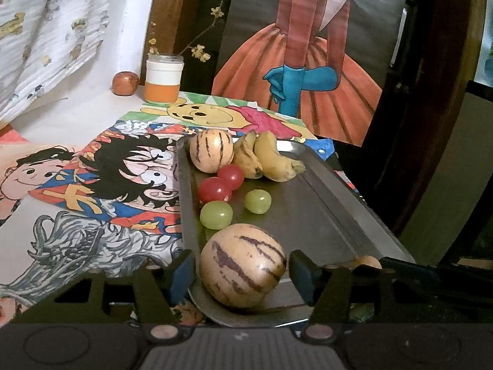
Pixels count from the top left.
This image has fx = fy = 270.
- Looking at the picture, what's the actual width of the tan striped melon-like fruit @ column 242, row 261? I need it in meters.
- 0.046 meters, roughly.
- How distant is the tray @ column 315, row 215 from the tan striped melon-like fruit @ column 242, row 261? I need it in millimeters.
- I get 160 millimeters.
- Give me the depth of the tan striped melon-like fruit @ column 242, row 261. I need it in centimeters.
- About 13.0 centimeters.
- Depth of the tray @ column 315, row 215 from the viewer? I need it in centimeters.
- I'd estimate 26.9 centimeters.
